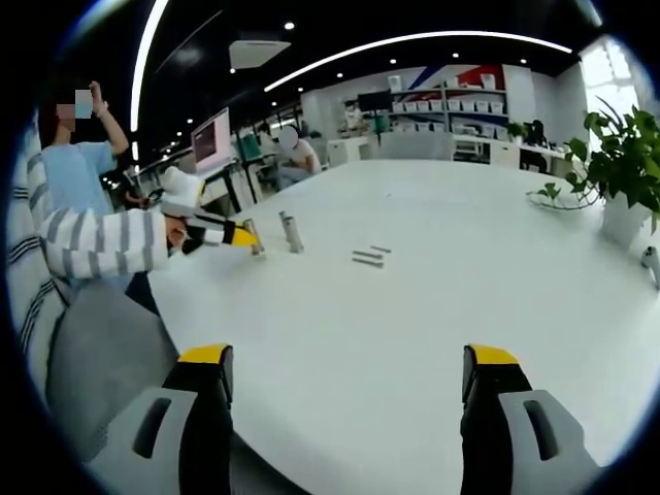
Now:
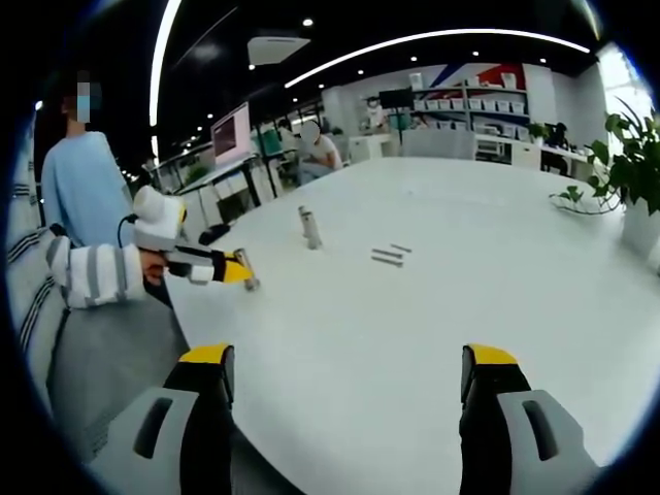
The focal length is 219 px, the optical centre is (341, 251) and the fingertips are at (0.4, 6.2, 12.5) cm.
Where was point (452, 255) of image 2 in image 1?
[431, 254]
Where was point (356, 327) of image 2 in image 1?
[341, 327]
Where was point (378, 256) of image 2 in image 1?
[359, 258]
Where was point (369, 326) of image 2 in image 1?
[354, 325]
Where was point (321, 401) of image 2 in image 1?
[312, 400]
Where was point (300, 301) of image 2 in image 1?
[285, 304]
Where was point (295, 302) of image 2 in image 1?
[280, 305]
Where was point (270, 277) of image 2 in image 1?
[255, 282]
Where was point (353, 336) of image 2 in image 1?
[339, 336]
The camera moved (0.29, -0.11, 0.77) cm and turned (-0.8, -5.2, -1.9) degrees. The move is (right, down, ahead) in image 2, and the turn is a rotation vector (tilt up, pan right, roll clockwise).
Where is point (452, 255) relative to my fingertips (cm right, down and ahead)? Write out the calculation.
Same point in image 1: (431, 254)
Lens distortion: small
With the camera's turn undone = (431, 254) rotated by (0.8, 5.2, 1.9) degrees = (455, 254)
Shift in x = 455 - 452 = 3 px, too small to triangulate
Depth ≈ 29.5 cm
Right of the camera ≈ 16.4 cm
Down from the camera ≈ 0.6 cm
Offset = (right, down, depth) - fingertips = (16.4, 0.6, 29.5) - (0.4, 6.2, 12.5) = (16.0, -5.6, 17.0) cm
Between the fingers? no
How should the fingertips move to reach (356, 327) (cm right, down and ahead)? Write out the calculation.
Same point in image 1: (341, 327)
Lens distortion: small
With the camera's turn undone = (341, 327) rotated by (0.8, 5.2, 1.9) degrees = (358, 324)
Shift in y = 324 - 327 = -3 px, too small to triangulate
Depth ≈ 22.5 cm
Right of the camera ≈ 1.6 cm
Down from the camera ≈ 8.2 cm
Offset = (right, down, depth) - fingertips = (1.6, 8.2, 22.5) - (0.4, 6.2, 12.5) = (1.2, 2.0, 10.0) cm
Between the fingers? no
